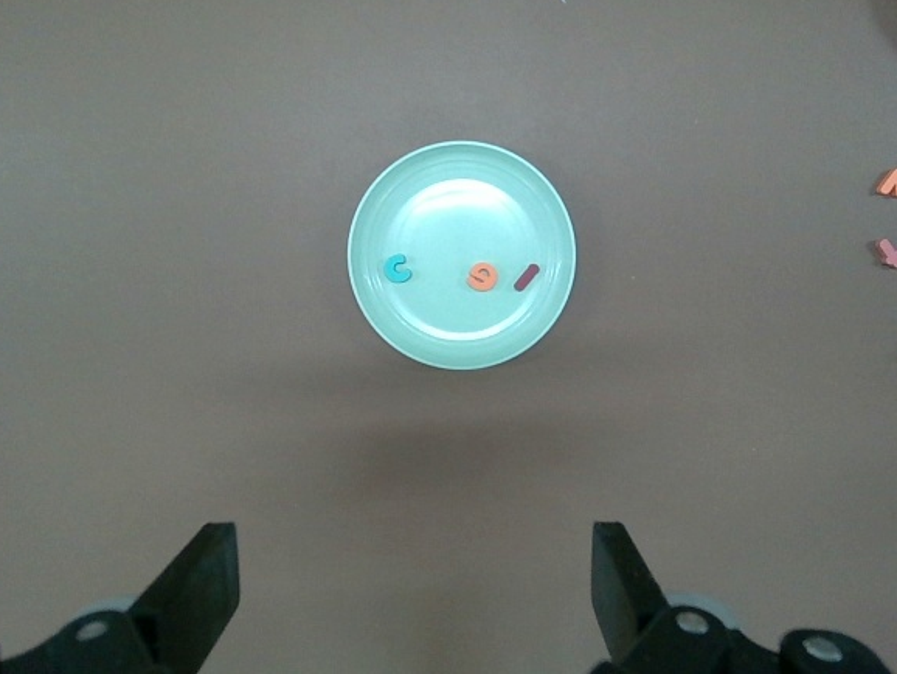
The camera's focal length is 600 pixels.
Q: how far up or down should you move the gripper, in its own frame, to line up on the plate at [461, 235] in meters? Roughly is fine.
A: Up: 0.09 m.
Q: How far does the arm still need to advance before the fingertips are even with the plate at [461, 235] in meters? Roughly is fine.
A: 0.38 m.
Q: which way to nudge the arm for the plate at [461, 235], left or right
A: Right.
